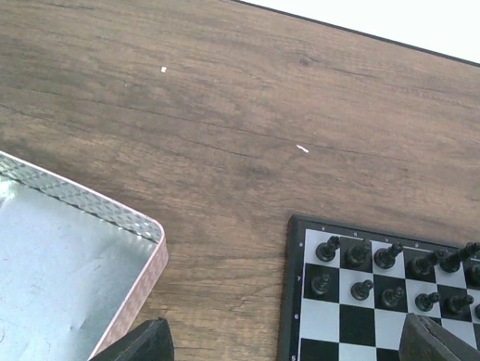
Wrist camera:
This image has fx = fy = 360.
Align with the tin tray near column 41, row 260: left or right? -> left
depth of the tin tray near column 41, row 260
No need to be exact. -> roughly 28 cm
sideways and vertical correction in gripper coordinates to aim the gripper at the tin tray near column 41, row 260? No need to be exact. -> 19 cm to the left / 8 cm down
